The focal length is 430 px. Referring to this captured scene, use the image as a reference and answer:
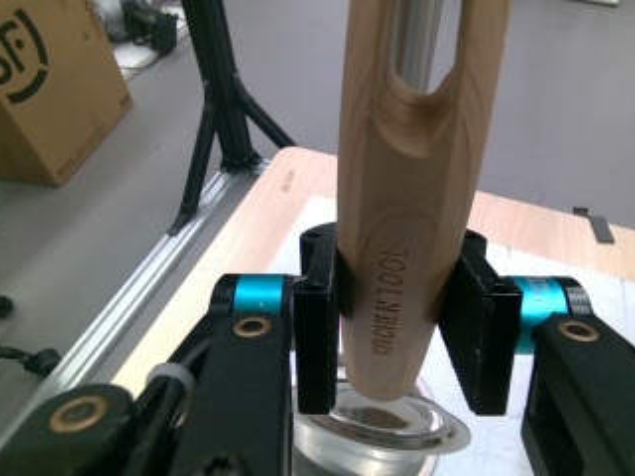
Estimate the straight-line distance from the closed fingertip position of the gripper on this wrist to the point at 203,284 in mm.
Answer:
420

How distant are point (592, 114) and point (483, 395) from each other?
2002mm

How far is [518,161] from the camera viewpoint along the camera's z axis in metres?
1.508

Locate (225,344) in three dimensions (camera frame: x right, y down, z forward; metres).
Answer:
(-0.014, 0.017, 0.068)

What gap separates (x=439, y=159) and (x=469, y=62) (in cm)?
1.6

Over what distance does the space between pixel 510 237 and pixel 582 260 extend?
3.42 inches

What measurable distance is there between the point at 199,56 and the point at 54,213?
705mm

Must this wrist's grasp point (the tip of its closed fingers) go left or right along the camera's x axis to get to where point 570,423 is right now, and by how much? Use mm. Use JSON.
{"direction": "right", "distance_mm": 18}

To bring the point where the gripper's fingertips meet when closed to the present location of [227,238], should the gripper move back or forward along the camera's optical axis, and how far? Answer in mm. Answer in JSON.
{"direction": "forward", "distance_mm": 432}

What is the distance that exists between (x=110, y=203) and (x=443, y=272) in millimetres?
1527

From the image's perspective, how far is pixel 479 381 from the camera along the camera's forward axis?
0.264 feet

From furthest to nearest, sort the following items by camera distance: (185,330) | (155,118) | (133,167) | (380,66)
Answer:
(155,118) > (133,167) > (185,330) > (380,66)

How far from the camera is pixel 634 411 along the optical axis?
0.052 m

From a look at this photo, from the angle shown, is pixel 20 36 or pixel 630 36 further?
pixel 630 36

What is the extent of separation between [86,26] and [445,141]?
1754 millimetres

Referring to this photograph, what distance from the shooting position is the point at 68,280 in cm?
125.3

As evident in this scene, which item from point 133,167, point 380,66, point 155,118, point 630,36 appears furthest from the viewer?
point 630,36

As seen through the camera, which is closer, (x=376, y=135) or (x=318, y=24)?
(x=376, y=135)

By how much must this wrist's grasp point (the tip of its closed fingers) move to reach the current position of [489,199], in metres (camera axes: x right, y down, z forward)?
(0.213, -0.059, 0.452)

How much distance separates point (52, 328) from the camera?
1157mm

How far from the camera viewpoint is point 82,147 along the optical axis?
1.563 meters

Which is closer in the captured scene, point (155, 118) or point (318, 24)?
point (155, 118)

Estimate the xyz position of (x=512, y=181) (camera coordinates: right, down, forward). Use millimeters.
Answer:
(680, -197, 1447)

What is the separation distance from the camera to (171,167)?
1542mm

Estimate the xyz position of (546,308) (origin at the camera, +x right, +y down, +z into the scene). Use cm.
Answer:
(4.3, 1.3, 7.7)

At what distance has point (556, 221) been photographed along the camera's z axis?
1.758 ft

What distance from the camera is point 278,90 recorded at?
70.87 inches
